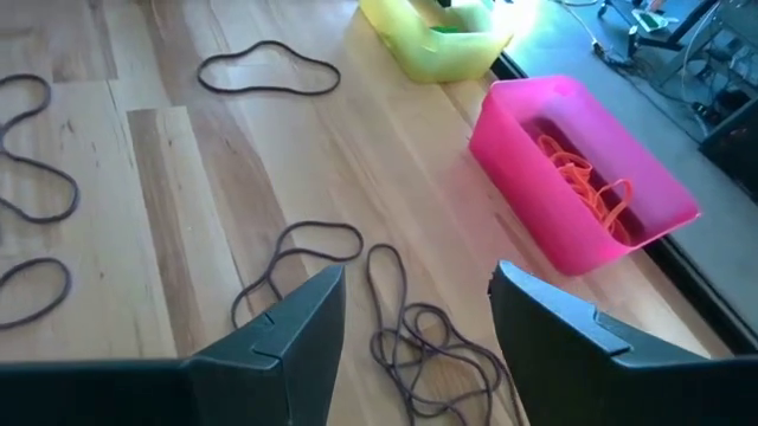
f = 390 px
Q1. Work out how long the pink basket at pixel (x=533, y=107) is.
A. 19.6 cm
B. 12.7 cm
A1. A

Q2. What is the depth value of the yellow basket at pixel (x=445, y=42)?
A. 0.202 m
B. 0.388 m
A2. B

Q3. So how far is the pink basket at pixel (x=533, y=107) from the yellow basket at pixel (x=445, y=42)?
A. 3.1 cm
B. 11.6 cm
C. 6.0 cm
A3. B

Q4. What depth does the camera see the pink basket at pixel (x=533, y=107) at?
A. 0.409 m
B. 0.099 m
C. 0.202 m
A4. A

